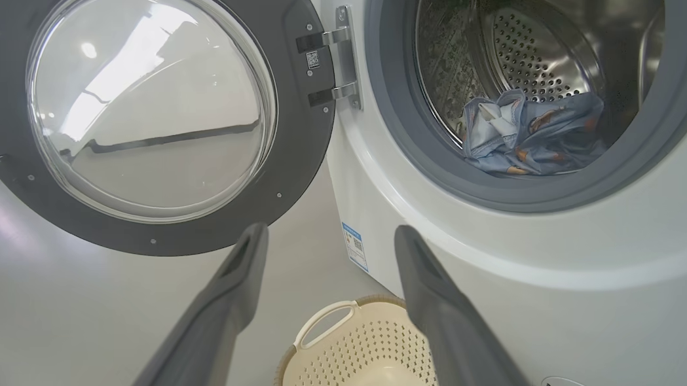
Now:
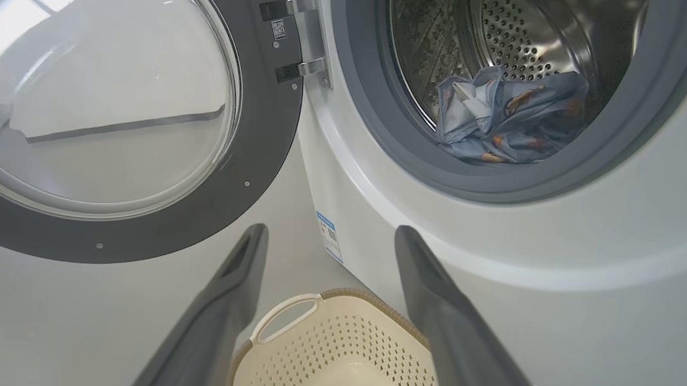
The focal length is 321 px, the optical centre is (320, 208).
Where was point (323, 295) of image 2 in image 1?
[359, 302]
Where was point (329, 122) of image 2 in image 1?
[359, 139]
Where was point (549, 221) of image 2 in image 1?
[575, 228]
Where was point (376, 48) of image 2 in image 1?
[403, 72]
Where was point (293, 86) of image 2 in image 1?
[325, 109]
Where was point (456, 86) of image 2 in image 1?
[481, 106]
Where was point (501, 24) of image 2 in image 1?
[513, 43]
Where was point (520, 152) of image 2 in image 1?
[543, 165]
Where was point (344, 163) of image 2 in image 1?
[373, 178]
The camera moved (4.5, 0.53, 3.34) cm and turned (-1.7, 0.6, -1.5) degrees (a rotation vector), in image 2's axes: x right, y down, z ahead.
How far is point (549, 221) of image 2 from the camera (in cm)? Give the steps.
Same point in image 1: (575, 228)
Lens distortion: too large to triangulate
Depth ≈ 26.7 cm
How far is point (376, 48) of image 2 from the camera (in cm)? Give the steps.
Same point in image 1: (403, 72)
Lens distortion: small
With the camera's turn undone = (403, 72) rotated by (1.7, -0.6, 1.5) degrees = (404, 63)
Parallax in x = 404 - 376 = 28 px
Pixels from centre = 404 - 320 = 84 px
Depth = (focal length * move right - pixels from centre * move ahead) / parallax = (321 * 4.5 - 84 * 3.34) / 28 = (1444.5 - 280.56) / 28 = 1163.94 / 28 = 41.6 cm
